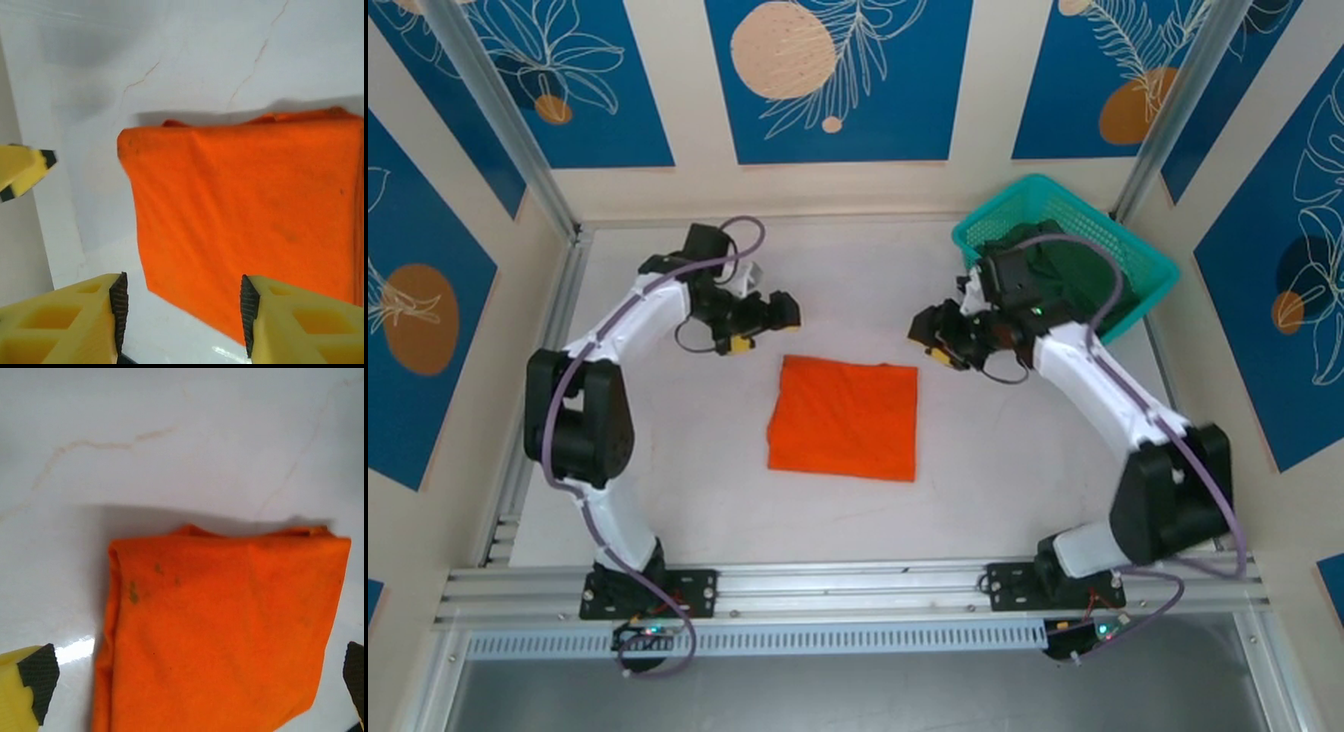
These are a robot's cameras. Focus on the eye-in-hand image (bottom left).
> Determine whether the folded orange t-shirt at pixel (x=224, y=626) is located at a distance greater than 10 centimeters from the camera.
yes
> Find the depth of the spot at (x=285, y=547). I need it in cm. Just the number.
24.0
> How far is the white table at pixel (x=179, y=436) from me, looking through this camera (cm)? Just the number.
19.4
> How far apart, point to point, are the folded orange t-shirt at pixel (x=224, y=626) and the spot at (x=224, y=477) (cm)? Just the number.
11.0
> What is the depth value of the spot at (x=21, y=536) (cm)? Just the number.
16.2
> What distance separates the spot at (x=52, y=463) from the camera (cm)? Just the number.
16.1
